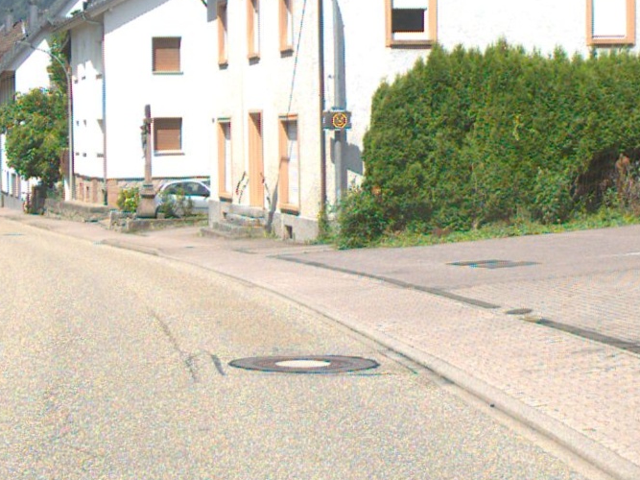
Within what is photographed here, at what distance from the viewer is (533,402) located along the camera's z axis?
10.4 metres

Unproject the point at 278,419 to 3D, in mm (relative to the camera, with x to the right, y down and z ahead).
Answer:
(-268, 1089, 9967)

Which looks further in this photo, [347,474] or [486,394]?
[486,394]

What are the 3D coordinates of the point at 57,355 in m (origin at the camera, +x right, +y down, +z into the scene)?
(-2.27, 0.96, 13.34)

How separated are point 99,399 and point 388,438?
7.93 ft

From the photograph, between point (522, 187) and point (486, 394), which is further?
point (522, 187)

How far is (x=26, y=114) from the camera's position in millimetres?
73966

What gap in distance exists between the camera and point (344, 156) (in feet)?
116

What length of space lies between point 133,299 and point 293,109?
17.5 metres

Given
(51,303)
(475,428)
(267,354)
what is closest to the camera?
(475,428)

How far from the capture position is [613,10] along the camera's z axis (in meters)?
37.2

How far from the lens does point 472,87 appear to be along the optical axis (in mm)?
31388

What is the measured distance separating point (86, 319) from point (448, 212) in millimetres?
15136

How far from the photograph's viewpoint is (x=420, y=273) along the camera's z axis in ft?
73.7

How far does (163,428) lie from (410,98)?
860 inches

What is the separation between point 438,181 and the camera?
31.0 m

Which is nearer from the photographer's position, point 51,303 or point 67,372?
point 67,372

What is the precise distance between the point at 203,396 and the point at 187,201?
140ft

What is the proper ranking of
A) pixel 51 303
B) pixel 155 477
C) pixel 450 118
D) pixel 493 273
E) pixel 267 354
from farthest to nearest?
pixel 450 118 → pixel 493 273 → pixel 51 303 → pixel 267 354 → pixel 155 477

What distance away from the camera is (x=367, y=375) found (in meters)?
12.2

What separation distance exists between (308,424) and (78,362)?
379 centimetres

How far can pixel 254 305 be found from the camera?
18.9 meters

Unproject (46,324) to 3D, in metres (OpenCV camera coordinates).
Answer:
(-2.87, 0.85, 16.20)
